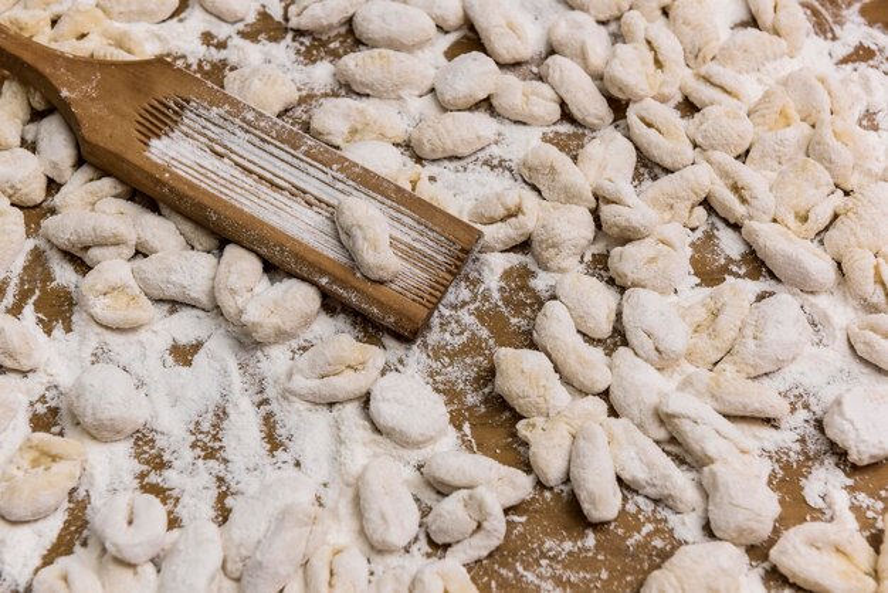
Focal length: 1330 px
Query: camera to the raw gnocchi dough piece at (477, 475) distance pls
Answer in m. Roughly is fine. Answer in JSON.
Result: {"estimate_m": 0.42}
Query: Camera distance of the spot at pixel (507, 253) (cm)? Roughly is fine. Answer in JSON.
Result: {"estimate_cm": 47}
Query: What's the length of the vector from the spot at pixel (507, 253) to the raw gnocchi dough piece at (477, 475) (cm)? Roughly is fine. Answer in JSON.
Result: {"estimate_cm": 9}
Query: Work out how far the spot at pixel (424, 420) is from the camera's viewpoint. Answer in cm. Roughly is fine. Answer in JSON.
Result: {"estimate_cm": 43}
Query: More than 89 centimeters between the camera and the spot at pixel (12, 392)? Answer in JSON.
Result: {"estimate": false}
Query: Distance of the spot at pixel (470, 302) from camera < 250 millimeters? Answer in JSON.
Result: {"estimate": false}
